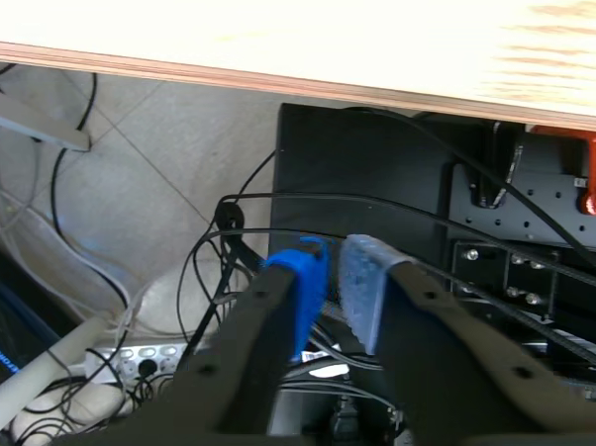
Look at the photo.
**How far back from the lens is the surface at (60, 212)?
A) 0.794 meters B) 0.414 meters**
A

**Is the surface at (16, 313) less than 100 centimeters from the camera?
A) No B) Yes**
B

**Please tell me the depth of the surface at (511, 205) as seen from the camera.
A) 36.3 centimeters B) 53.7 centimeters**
A

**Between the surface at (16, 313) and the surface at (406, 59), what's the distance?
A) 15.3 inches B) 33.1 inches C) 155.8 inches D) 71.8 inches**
B

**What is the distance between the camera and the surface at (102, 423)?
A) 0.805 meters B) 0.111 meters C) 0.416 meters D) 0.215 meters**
A

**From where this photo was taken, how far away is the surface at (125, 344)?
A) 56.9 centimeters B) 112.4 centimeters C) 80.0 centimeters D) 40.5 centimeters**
C

